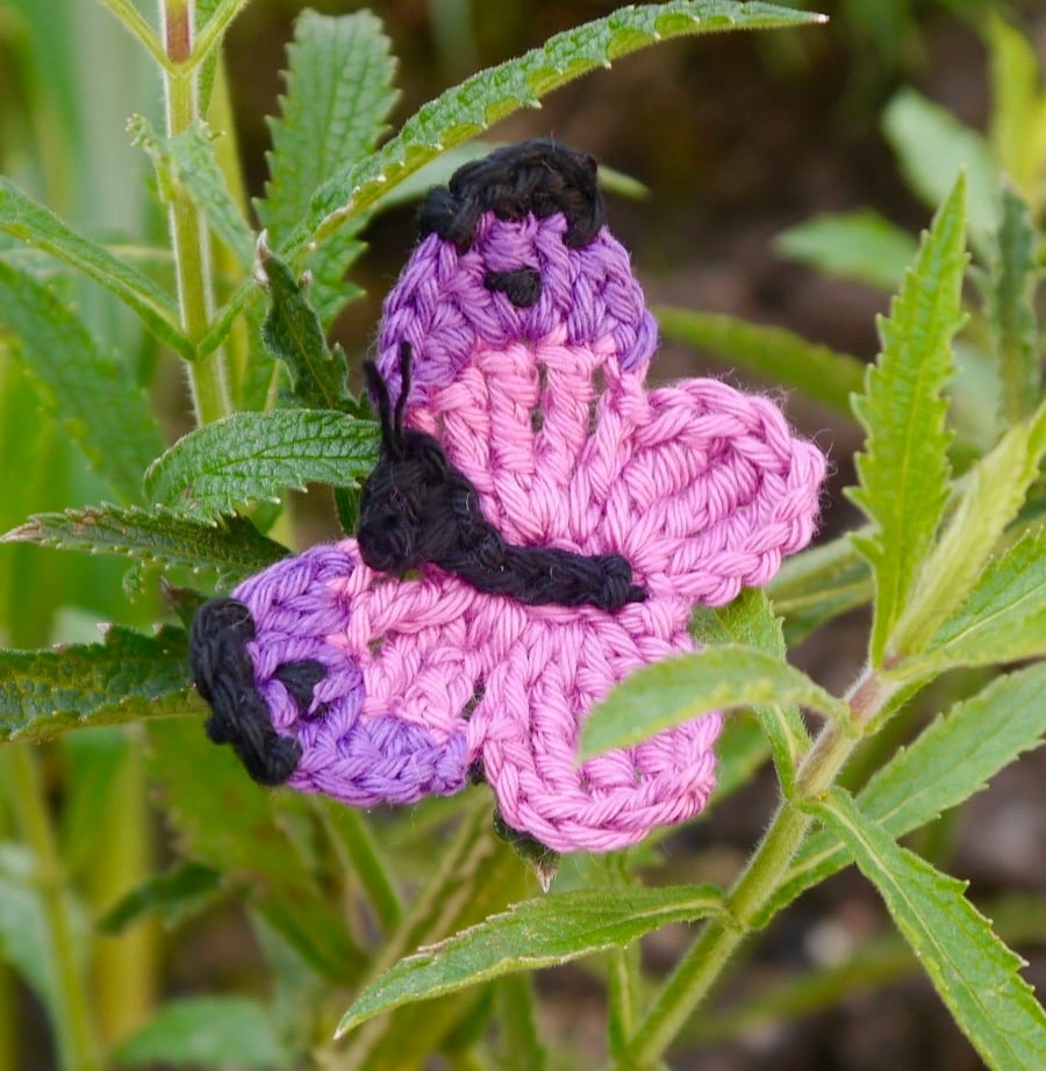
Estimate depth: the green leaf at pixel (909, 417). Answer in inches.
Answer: 9.5 inches.
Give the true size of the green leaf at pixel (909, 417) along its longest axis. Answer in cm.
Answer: 5.7 centimetres.
